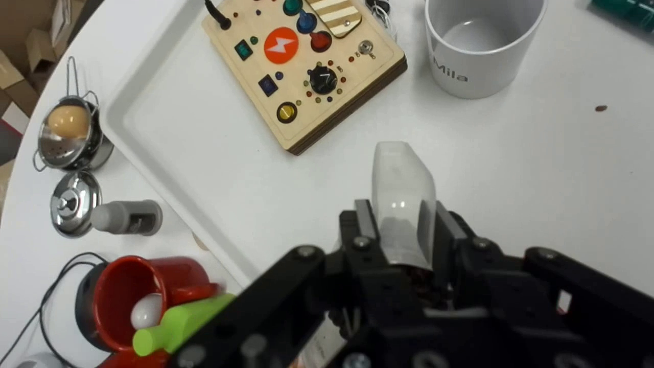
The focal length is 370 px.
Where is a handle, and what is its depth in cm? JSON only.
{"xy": [194, 293], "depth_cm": 36.9}
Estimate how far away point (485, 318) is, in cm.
9.6
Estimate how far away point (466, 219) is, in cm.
35.2
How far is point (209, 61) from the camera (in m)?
0.474
